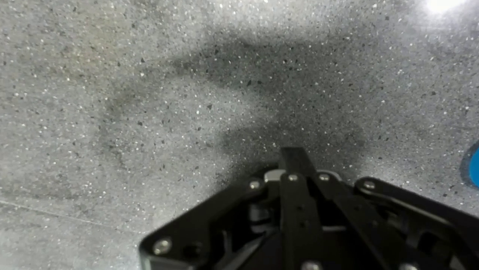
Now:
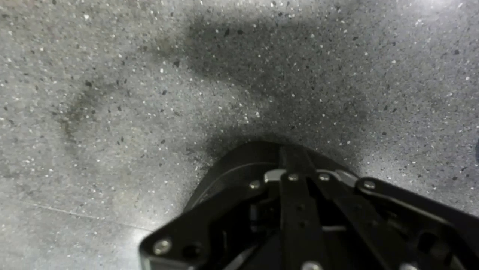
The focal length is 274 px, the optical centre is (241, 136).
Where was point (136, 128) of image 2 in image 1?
[176, 157]
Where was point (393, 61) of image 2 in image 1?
[383, 101]
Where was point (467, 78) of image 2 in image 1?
[444, 112]
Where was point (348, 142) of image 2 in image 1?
[350, 166]
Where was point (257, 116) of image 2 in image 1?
[274, 146]
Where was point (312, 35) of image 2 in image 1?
[316, 83]
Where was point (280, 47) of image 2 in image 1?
[291, 93]
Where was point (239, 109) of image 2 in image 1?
[259, 141]
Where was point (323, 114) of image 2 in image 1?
[328, 144]
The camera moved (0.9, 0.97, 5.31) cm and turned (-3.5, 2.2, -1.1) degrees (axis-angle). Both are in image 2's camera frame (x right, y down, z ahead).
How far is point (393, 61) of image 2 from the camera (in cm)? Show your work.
Same point in image 1: (383, 101)
Lens distortion: small
Corrected for the turn = (383, 101) rotated by (3.5, -2.2, 1.1) degrees = (372, 87)
Shift in y = 87 − 61 = 26 px
Pixels from centre = 87 − 136 = -49 px
Depth = (focal length × move down − pixels from centre × move ahead) / shift = (274 × 0.97 − (-49) × 5.31) / 26 = (265.78 − (-260.19)) / 26 = 525.97 / 26 = 20.2 cm
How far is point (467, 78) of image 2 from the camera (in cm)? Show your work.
Same point in image 1: (444, 112)
Lens distortion: small
Corrected for the turn = (444, 112) rotated by (3.5, -2.2, 1.1) degrees = (430, 100)
Shift in x = 430 − 467 = -37 px
Pixels from centre = 430 − 241 = 189 px
Depth = (focal length × move right − pixels from centre × move ahead) / shift = (274 × 0.9 − 189 × 5.31) / (-37) = (246.6 − 1003.59) / (-37) = -756.99 / (-37) = 20.5 cm
